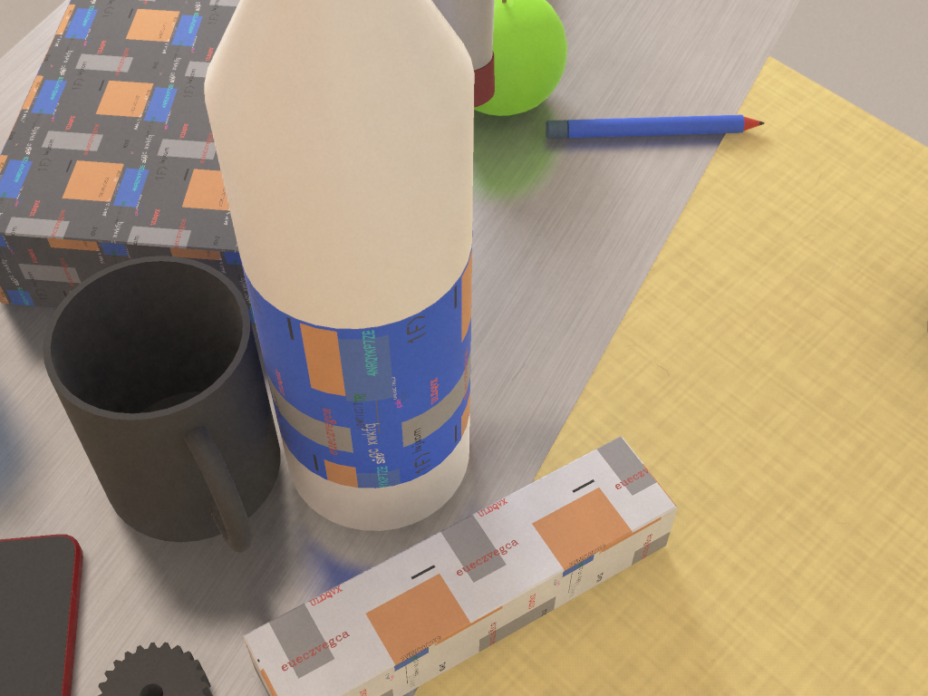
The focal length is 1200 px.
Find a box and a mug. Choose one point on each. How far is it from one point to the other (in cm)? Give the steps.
Box: pixel (468, 583), depth ≈ 49.7 cm
Mug: pixel (159, 362), depth ≈ 56.9 cm
Difference in the image plane ≈ 17.2 cm
Depth difference = 56.9 − 49.7 = 7.2 cm
Total distance = √(difference in the image plane² + depth difference²) = √(17.2² + 7.2²) = 18.6 cm
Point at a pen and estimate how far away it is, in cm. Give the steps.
Position in the image: (649, 126)
Edges: (545, 129), (763, 123)
Size in the image = √((763 − 545)² + (129 − 123)²) = 218 px
Physical size ≈ 12.8 cm
Distance = focal length × physical size ÷ size in the image = 1200 × 12.8 ÷ 218 = 70.5 cm
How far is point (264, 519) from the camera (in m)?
0.556
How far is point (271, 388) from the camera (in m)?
0.504
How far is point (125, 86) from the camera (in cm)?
64.5
